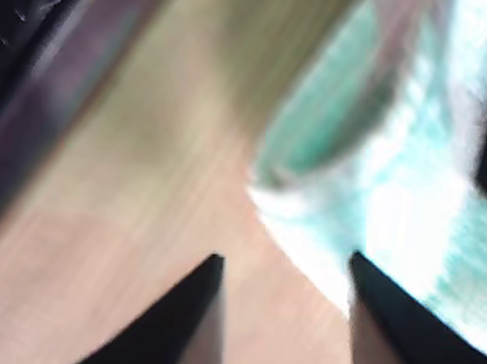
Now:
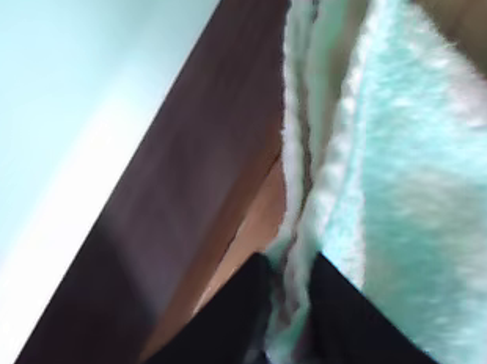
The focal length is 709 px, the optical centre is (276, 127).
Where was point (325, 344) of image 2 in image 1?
on the gripper
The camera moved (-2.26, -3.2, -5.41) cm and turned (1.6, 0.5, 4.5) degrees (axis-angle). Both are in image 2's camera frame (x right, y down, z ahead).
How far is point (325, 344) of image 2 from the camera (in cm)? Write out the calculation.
Match in image 1: it moves with the camera, so can't triangulate
Depth by eye: about 10.2 cm
